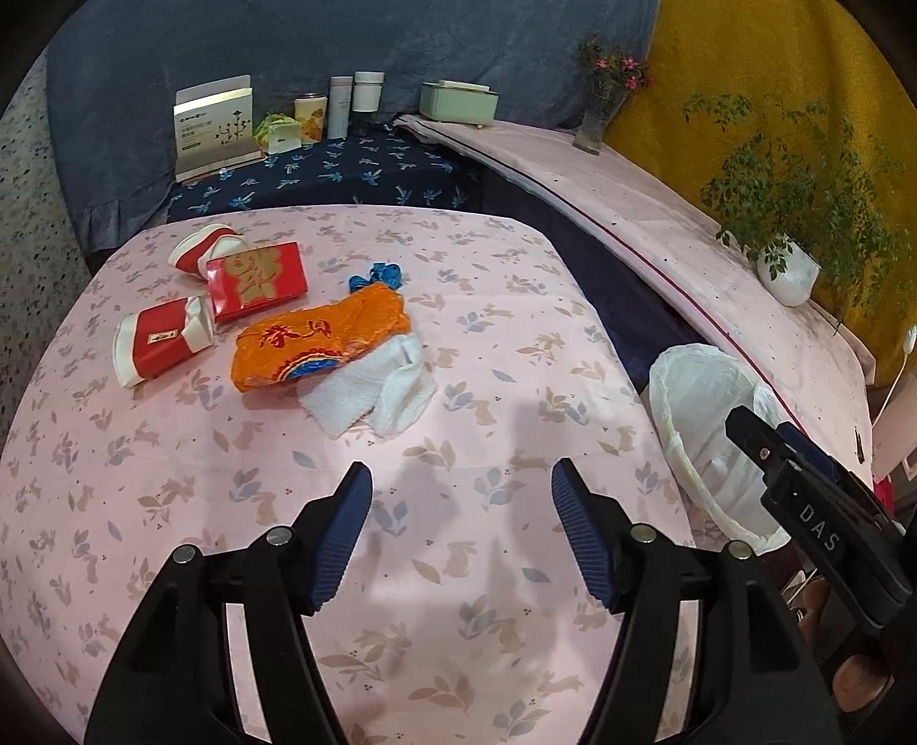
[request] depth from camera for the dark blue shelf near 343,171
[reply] The camera sees the dark blue shelf near 343,171 at a depth of 613 millimeters.
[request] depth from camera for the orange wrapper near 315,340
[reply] The camera sees the orange wrapper near 315,340 at a depth of 224 millimeters.
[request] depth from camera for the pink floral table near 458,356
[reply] The camera sees the pink floral table near 458,356 at a depth of 292 millimeters.
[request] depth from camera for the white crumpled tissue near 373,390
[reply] The camera sees the white crumpled tissue near 373,390 at a depth of 228 millimeters.
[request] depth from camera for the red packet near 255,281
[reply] The camera sees the red packet near 255,281 at a depth of 263 millimeters.
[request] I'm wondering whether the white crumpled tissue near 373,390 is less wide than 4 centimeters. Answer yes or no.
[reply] No
